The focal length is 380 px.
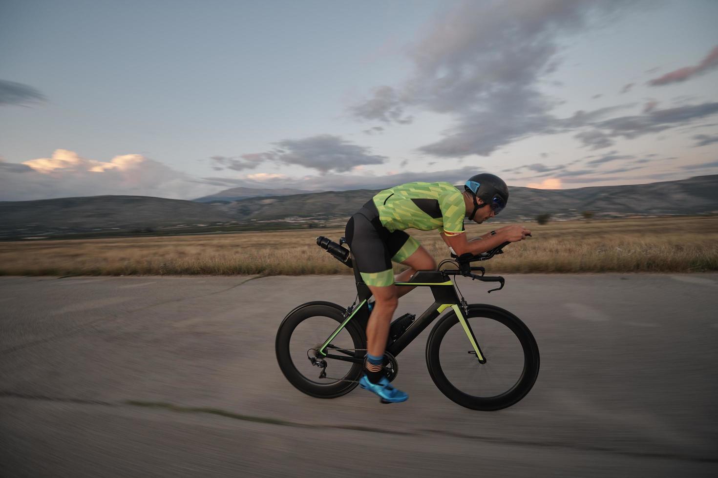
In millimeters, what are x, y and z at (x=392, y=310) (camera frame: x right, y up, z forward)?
(234, -504, 2625)

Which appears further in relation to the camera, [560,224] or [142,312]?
[560,224]

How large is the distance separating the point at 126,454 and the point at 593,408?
9.50ft

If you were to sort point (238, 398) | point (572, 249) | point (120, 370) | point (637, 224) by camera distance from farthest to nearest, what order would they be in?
point (637, 224) > point (572, 249) > point (120, 370) > point (238, 398)

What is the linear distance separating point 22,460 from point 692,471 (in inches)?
139

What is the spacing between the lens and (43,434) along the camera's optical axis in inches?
94.0

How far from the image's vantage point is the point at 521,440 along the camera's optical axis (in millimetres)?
2162

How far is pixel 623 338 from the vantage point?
12.2ft

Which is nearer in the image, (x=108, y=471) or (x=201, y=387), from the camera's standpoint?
(x=108, y=471)

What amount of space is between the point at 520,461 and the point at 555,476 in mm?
175

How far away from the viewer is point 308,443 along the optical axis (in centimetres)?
222

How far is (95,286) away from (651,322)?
10011 mm

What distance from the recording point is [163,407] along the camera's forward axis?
2719 millimetres

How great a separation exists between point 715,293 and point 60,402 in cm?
765

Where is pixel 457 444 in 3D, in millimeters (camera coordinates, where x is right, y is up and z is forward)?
(565, -1178, 2154)

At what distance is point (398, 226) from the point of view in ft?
8.77

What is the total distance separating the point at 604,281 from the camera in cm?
659

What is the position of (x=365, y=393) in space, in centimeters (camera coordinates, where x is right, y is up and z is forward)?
(5, -120, 290)

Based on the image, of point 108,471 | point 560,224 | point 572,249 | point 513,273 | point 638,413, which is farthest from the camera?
point 560,224

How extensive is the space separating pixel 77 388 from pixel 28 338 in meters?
2.17

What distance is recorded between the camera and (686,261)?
7.38 m

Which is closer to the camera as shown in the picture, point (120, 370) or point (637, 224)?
point (120, 370)

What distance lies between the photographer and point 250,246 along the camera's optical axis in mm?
31922
